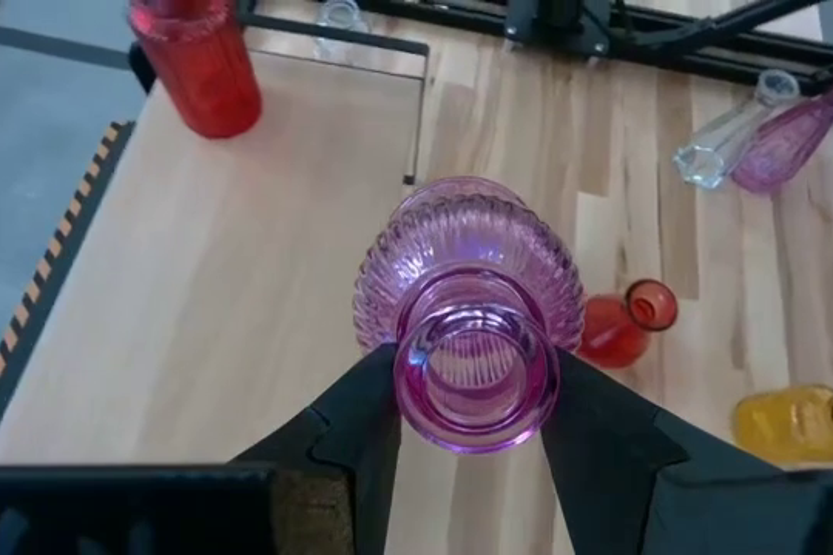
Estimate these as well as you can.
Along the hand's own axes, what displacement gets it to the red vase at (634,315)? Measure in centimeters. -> 14.9 centimetres to the right, 10.3 centimetres down, 26.2 centimetres forward
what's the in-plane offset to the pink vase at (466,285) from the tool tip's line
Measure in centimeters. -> 0.3 centimetres to the left, 1.9 centimetres up
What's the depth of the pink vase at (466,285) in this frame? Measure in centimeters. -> approximately 10.3 centimetres
